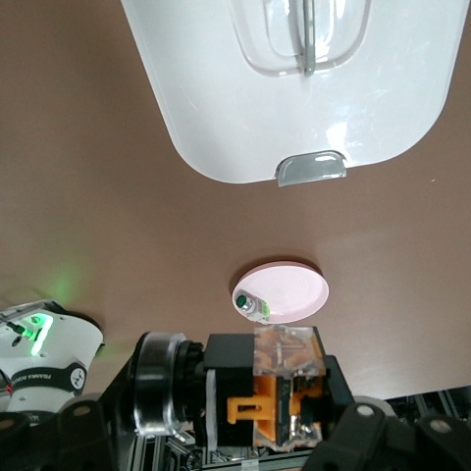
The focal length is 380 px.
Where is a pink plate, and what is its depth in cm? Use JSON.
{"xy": [294, 291], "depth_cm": 72.6}
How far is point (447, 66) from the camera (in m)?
0.290
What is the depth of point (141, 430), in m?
0.130
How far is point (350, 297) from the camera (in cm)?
76.7
